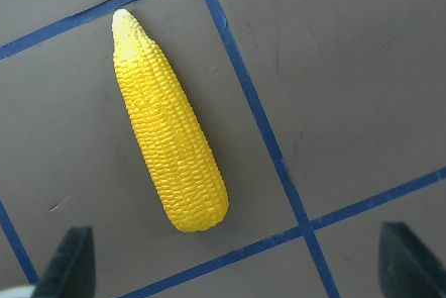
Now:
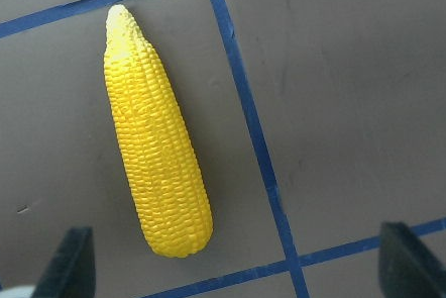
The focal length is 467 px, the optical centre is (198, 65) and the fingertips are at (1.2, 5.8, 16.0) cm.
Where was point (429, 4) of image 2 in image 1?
out of view
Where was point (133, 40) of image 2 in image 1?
[138, 39]
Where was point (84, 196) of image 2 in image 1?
[108, 188]
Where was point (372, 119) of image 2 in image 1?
[361, 86]
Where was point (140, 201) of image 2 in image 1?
[160, 183]
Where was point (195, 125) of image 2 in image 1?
[202, 110]
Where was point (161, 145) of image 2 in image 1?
[173, 130]
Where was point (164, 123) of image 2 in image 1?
[174, 110]
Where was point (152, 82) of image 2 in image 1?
[159, 74]
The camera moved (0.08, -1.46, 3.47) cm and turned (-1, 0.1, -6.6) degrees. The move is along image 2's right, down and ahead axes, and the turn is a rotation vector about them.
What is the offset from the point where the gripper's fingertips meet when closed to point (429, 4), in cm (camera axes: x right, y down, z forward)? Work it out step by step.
Match in image 1: out of view, so can't triangulate
Estimated depth ~ 34.3 cm
Right of the camera = (x - centre x) * depth / focal length = (429 - 198) * 34.3 / 467 = 17.0 cm
Down from the camera = (y - centre y) * depth / focal length = (4 - 65) * 34.3 / 467 = -4.5 cm
From the fingertips = (right, down, depth) - fingertips = (17.0, -4.5, 34.3) - (1.2, 5.8, 16.0) = (15.8, -10.3, 18.3) cm
Between the fingers? no
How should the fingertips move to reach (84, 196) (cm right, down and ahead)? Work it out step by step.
Match in image 1: (108, 188)
Lens distortion: small
Corrected for the turn = (108, 188) rotated by (1, -0.1, 6.6) degrees = (95, 168)
Disparity in y = 168 - 196 = -28 px
Pixels from centre = 168 - 65 = 103 px
Depth = (focal length * move down - pixels from centre * move ahead) / disparity = (467 * (-1.46) - 103 * 3.47) / (-28) = (-681.82 - 357.41) / (-28) = -1039.23 / (-28) = 37.1 cm
Right of the camera = (x - centre x) * depth / focal length = (84 - 198) * 37.1 / 467 = -9.1 cm
Down from the camera = (y - centre y) * depth / focal length = (196 - 65) * 37.1 / 467 = 10.4 cm
From the fingertips = (right, down, depth) - fingertips = (-9.1, 10.4, 37.1) - (1.2, 5.8, 16.0) = (-10.3, 4.6, 21.1) cm
Between the fingers? no
